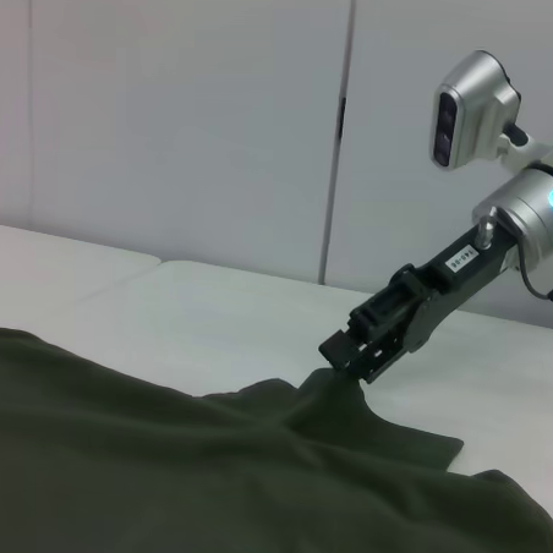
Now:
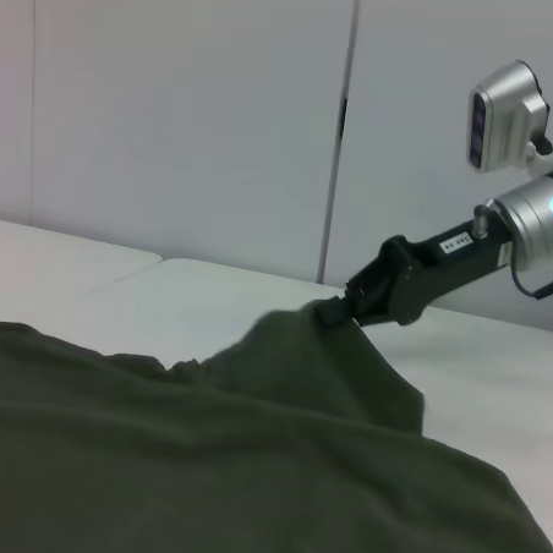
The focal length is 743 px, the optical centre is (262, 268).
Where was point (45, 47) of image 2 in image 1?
[42, 50]
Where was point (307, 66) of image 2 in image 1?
[305, 66]
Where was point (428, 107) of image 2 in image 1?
[427, 105]
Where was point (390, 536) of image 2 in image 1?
[399, 539]
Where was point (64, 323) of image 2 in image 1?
[65, 328]
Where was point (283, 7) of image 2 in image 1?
[280, 8]
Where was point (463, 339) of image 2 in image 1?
[465, 338]
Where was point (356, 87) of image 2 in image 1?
[354, 86]
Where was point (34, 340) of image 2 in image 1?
[36, 346]
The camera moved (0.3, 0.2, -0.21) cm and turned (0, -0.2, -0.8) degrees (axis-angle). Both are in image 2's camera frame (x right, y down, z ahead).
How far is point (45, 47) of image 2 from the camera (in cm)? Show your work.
Same point in image 1: (42, 50)
Lens distortion: small
Without the rotation = (42, 50) rotated by (0, 0.2, 0.8) degrees = (48, 47)
Disparity in x = 48 - 45 = 3 px, too small to triangulate
Depth by eye ≈ 89.7 cm
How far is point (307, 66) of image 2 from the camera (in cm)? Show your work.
Same point in image 1: (305, 66)
Lens distortion: small
Without the rotation = (305, 66) rotated by (0, 0.2, 0.8) degrees = (310, 67)
Disparity in x = 310 - 307 = 3 px, too small to triangulate
Depth by eye ≈ 80.4 cm
